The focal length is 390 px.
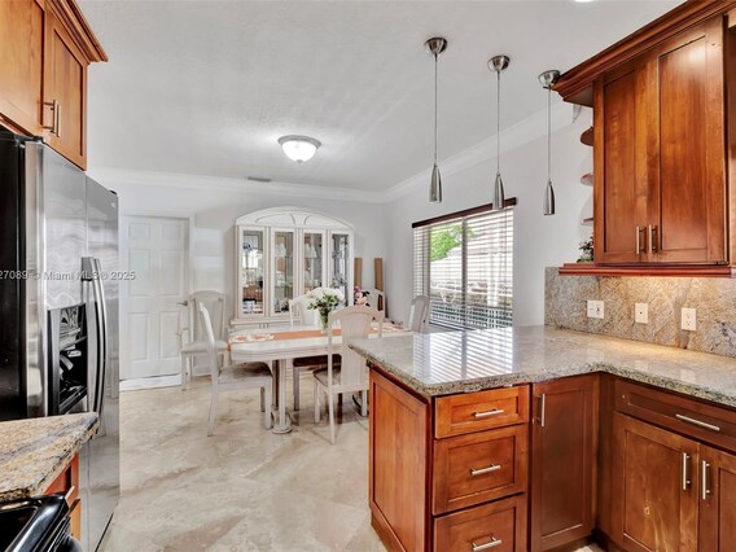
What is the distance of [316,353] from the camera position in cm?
319

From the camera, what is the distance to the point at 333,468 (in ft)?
8.69

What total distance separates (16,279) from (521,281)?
10.3 ft

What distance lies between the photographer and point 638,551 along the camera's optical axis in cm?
156

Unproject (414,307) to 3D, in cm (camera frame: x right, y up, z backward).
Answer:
(48, -32, -403)

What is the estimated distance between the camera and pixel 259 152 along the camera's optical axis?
3.93m

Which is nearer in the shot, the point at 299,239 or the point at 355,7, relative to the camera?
the point at 355,7

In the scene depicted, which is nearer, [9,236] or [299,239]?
[9,236]

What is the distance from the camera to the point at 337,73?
2.38m

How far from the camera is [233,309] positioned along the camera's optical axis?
5.08 metres

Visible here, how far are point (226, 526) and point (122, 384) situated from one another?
3.29 meters

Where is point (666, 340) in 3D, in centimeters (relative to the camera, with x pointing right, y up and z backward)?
(151, -32, -192)

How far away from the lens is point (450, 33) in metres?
1.96

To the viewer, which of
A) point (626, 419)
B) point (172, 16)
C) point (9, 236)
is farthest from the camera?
point (172, 16)

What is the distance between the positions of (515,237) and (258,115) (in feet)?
7.59

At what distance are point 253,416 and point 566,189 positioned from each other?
3.22 metres

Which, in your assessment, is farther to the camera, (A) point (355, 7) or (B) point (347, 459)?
(B) point (347, 459)

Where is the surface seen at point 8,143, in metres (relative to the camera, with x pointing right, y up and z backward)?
(-1.14, 0.42, -1.30)

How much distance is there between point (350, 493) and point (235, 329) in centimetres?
299

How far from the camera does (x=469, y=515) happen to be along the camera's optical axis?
58.5 inches

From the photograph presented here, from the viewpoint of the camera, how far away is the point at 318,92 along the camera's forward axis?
2628 millimetres

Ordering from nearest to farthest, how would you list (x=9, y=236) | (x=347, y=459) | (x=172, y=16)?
(x=9, y=236)
(x=172, y=16)
(x=347, y=459)

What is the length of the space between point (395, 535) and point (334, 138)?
299cm
